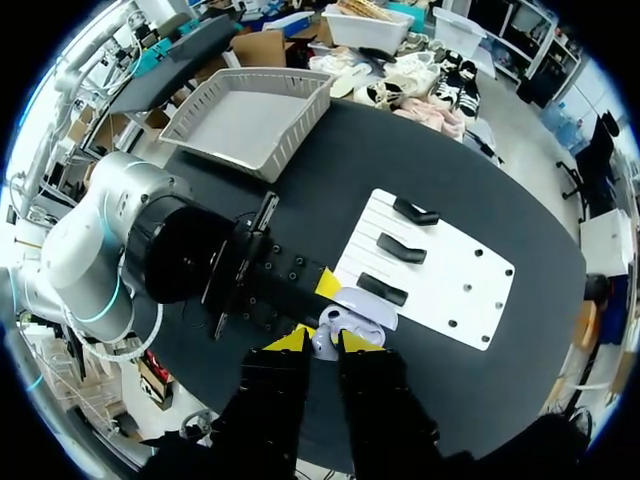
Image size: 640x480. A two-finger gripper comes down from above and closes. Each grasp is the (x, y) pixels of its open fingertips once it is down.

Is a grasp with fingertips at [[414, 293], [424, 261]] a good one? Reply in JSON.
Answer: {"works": false, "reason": "finger_hits_object"}

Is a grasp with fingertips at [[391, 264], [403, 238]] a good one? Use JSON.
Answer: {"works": true}

